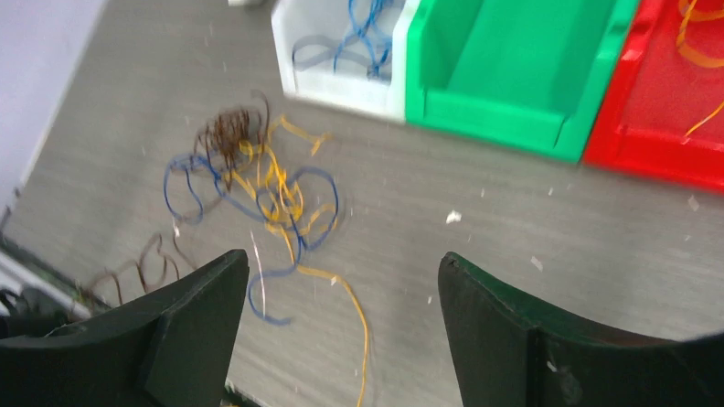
Looking at the image, how far left or right of the fingertips is the red plastic bin near [666, 92]?
[A] right by 210 mm
[B] left by 210 mm
Answer: A
Based on this wrist cam shot, is the white plastic bin near [311, 10] left of where the TCP is now?
[A] Yes
[B] No
Answer: A
